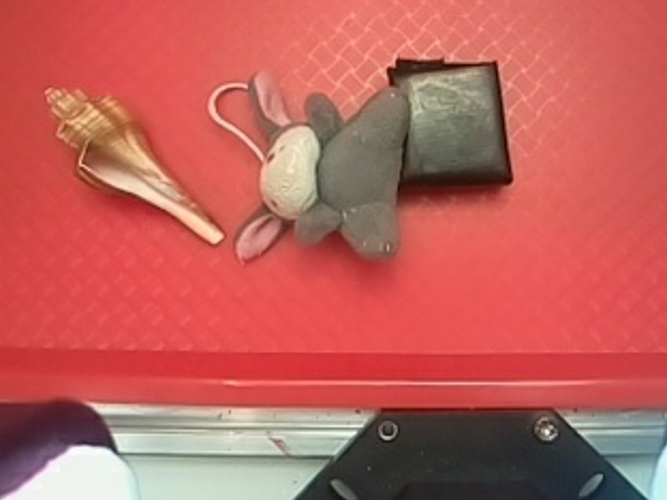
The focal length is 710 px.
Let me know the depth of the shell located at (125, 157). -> 27.8 centimetres or so.
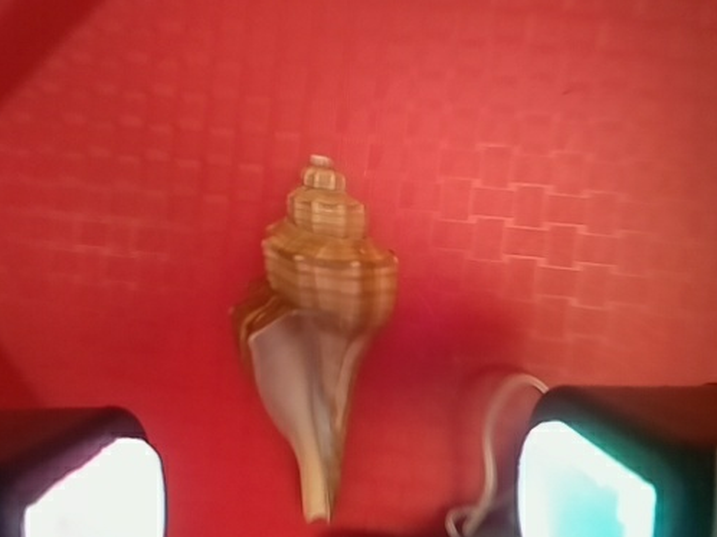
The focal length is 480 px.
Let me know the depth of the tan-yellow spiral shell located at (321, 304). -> 9.0 centimetres or so.
